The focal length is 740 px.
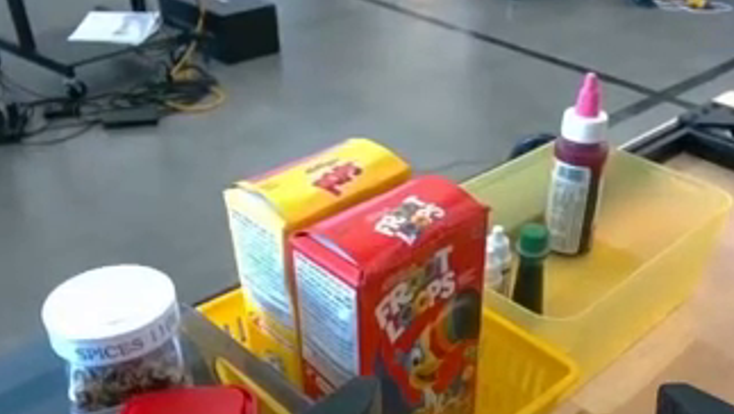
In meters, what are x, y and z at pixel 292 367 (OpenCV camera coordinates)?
(-0.032, 0.071, 0.325)

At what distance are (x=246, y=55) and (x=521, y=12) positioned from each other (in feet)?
4.936

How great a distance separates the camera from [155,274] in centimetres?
28.0

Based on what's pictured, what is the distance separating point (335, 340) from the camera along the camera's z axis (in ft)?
0.935

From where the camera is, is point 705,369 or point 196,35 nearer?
point 705,369

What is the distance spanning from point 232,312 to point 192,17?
10.204 feet

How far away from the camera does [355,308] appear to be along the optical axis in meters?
0.268

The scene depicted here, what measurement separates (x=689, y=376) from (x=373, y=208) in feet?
0.710

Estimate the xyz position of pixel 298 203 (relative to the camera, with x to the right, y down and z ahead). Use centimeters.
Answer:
(-2.6, -0.1, 30.0)

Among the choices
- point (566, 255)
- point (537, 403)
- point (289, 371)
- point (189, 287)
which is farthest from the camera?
point (189, 287)

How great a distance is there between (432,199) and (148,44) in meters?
3.074

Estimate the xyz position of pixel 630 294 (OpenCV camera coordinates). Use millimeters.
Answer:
(136, 45, 364)

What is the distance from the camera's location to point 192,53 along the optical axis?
3.243 metres

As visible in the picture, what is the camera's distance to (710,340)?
1.330 feet

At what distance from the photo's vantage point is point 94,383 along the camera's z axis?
0.857ft

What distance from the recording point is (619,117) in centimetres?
279.0

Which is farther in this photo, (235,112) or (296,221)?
(235,112)

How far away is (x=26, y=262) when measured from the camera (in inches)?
80.36

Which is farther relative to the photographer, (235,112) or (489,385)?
(235,112)

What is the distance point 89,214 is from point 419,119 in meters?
1.199

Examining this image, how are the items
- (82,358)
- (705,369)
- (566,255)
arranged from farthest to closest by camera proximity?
(566,255) → (705,369) → (82,358)

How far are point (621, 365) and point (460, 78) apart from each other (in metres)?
2.837

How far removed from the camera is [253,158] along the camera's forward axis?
2.546 meters
